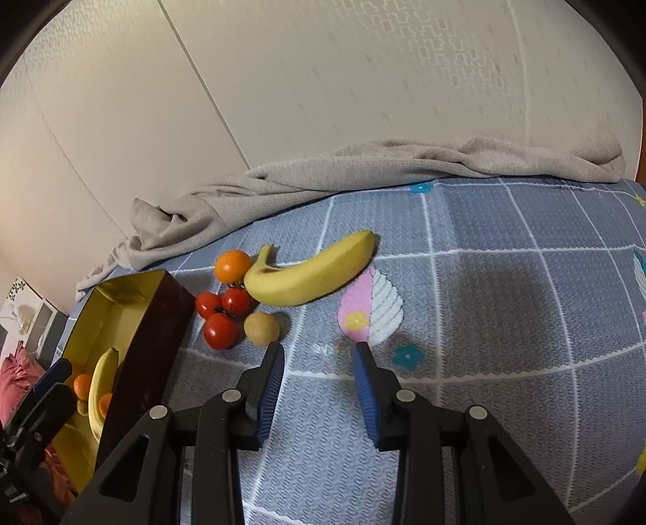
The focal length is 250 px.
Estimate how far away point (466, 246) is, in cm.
18.2
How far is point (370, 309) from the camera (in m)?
0.18
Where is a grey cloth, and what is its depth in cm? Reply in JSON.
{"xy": [202, 215], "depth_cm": 30.3}
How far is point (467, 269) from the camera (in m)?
0.17
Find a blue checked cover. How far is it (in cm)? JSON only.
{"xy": [512, 276], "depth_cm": 15.0}
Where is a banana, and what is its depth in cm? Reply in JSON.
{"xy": [301, 283], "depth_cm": 18.7}
